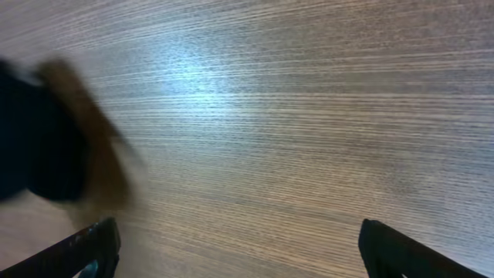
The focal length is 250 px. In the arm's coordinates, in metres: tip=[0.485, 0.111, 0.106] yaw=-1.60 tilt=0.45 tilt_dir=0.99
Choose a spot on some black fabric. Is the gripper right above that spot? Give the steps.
Black fabric: at (43, 145)
Spot straight below the gripper: (299, 156)
Gap right in the picture: about -0.297 m
Gap up in the picture: about -0.016 m (measured parallel to the ground, though from here the point appears above the landing spot)
Picture right, in the arm's axes = (cos(yaw), sin(yaw)) = (cos(-1.60), sin(-1.60)) = (-0.029, -1.000)
Picture up, in the arm's axes = (-sin(yaw), cos(yaw)) = (1.000, -0.029)
Move = gap right * picture right + gap up * picture up = -0.297 * (-0.029, -1.000) + (-0.016) * (1.000, -0.029) = (-0.007, 0.297) m
New position = tip + move = (0.485, 0.111) + (-0.007, 0.297) = (0.478, 0.408) m
Distance to move = sqrt((-0.007)^2 + 0.297^2) = 0.297 m
Lined up (within 0.02 m)? 0.297 >= 0.02, so no
